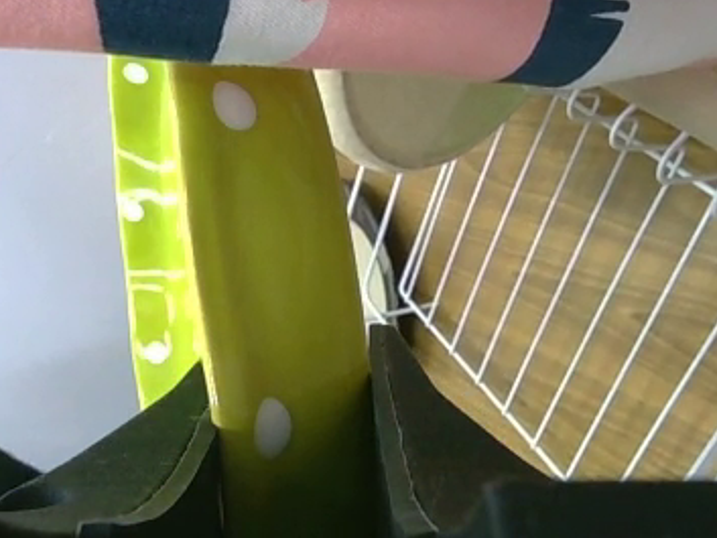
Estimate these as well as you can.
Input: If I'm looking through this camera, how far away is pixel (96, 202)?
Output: 84.5 centimeters
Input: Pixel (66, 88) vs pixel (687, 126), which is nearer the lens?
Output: Pixel (687, 126)
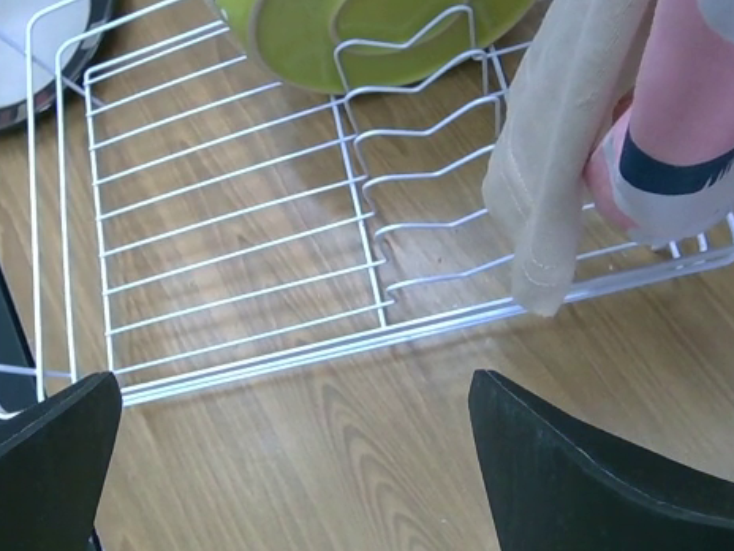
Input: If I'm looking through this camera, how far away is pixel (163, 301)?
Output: 43.6 centimeters
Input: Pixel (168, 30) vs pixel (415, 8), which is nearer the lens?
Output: Pixel (415, 8)
